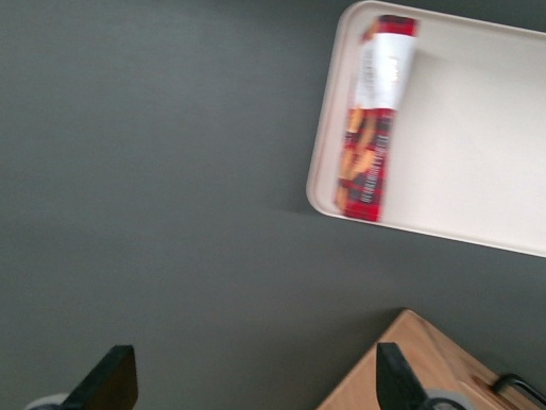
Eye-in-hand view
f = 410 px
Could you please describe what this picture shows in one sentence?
A dark grey surface holds a pale tray with a slim red and white packet in it at the upper right, while a wooden item and two black gripper fingers appear along the bottom edge.

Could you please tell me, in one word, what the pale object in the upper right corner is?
Tray

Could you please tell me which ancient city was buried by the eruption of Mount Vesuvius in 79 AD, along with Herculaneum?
Pompeii

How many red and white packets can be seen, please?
Just one

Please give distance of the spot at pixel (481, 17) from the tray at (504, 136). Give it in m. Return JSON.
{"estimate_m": 0.146}

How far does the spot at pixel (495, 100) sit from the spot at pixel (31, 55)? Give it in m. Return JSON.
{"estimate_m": 0.594}

